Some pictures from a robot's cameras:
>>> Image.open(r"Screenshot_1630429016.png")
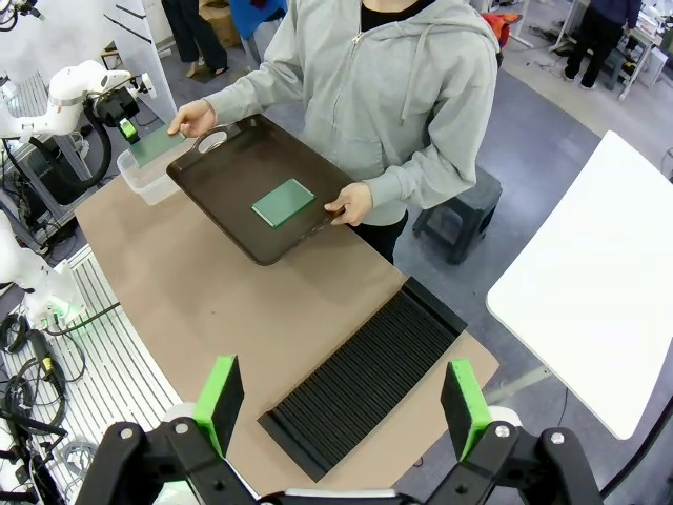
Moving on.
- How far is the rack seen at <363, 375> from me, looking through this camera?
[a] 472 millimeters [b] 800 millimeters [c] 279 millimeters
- [b]
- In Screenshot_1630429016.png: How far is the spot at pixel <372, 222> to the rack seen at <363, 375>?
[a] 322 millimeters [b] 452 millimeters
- [b]
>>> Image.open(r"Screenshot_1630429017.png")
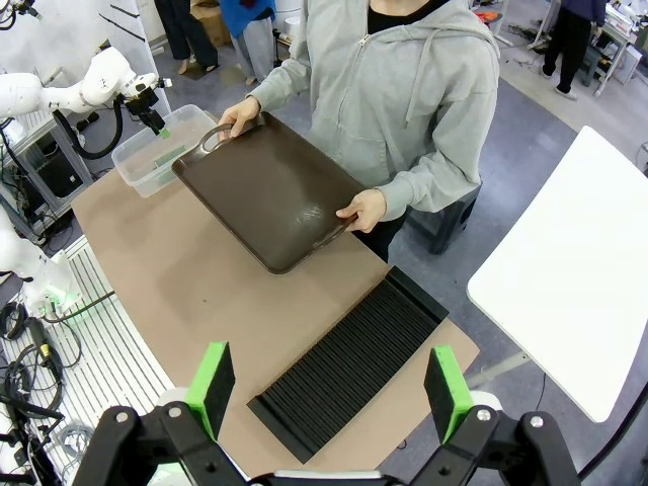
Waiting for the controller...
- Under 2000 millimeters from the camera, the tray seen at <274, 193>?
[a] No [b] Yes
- [b]
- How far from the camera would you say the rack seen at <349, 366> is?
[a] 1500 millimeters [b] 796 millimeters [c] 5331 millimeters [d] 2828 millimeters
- [b]
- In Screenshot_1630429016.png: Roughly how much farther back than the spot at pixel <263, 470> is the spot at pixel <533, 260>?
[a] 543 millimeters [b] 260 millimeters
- [b]
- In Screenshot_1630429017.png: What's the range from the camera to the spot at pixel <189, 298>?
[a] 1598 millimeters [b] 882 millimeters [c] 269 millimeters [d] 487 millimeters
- [b]
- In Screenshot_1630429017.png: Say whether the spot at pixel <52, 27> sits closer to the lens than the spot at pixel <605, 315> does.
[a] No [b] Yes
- [a]
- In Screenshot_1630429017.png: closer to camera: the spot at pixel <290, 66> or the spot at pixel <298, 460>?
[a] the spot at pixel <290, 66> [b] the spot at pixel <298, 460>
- [b]
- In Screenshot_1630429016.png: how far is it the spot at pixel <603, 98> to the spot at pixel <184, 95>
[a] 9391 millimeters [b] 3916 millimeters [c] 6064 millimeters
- [b]
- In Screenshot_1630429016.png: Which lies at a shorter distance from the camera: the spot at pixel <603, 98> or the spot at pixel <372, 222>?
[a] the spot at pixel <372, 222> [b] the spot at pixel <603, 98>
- [a]
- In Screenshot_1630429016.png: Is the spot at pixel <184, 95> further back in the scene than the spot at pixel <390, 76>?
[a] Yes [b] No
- [a]
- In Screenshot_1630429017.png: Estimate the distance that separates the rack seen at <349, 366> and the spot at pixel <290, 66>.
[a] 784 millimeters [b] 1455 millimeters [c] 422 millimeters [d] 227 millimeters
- [a]
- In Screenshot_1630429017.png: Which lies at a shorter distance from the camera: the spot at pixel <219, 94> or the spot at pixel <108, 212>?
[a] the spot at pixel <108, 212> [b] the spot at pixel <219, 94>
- [a]
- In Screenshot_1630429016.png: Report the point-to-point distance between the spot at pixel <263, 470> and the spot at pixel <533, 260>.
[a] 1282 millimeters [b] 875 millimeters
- [b]
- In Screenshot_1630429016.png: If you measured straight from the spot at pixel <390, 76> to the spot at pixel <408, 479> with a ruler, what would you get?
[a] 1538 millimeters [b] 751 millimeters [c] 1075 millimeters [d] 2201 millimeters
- [a]
